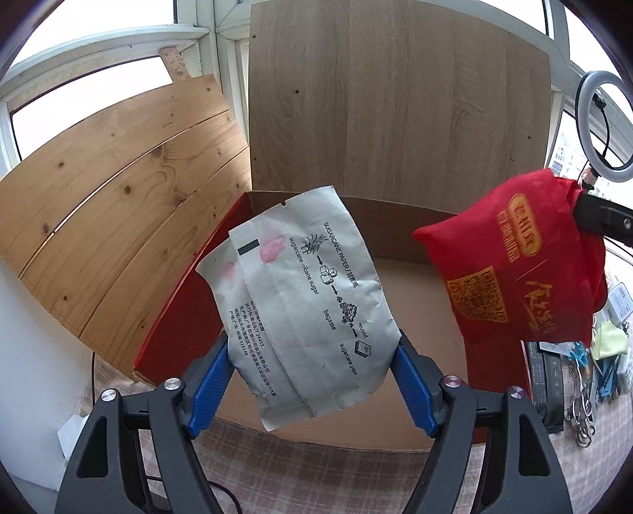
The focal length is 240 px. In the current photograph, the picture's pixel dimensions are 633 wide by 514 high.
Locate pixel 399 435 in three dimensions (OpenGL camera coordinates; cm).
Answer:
(7.9, -15.2, -17.1)

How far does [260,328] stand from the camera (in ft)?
0.313

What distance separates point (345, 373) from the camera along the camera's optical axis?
93mm

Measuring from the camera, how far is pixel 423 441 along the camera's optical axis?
6.42 inches

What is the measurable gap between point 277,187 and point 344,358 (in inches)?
14.76

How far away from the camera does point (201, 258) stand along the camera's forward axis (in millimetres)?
208

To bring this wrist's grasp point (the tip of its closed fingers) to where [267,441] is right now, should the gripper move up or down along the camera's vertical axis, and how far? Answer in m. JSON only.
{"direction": "down", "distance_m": 0.119}

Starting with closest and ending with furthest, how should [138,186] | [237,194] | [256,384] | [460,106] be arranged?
[256,384] < [138,186] < [460,106] < [237,194]

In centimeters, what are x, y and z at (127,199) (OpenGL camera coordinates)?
(-20.6, 7.6, -20.7)

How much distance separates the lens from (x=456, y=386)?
0.067 meters

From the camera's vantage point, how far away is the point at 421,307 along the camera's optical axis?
0.266m

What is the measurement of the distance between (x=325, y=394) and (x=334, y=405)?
10 millimetres

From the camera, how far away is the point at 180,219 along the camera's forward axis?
0.929 feet

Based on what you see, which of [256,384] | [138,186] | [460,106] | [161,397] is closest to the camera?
[161,397]

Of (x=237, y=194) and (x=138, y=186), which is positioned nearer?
(x=138, y=186)

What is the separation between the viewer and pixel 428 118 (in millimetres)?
289

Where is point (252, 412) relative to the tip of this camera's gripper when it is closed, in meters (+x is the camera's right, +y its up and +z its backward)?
(-0.055, -0.099, -0.060)

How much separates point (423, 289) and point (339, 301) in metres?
0.228

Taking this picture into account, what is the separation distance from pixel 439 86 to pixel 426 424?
0.407 meters

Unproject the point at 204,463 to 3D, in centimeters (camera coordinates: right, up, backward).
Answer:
(-9.8, -17.9, -15.2)

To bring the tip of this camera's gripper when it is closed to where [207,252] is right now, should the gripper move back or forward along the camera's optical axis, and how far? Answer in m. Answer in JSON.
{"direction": "forward", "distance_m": 0.088}

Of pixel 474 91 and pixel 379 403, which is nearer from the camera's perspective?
pixel 379 403

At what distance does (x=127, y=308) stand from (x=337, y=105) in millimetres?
392

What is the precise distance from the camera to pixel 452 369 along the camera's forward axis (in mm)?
207

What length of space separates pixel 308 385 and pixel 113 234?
245 millimetres

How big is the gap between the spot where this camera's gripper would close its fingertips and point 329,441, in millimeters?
127

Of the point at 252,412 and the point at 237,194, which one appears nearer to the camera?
the point at 252,412
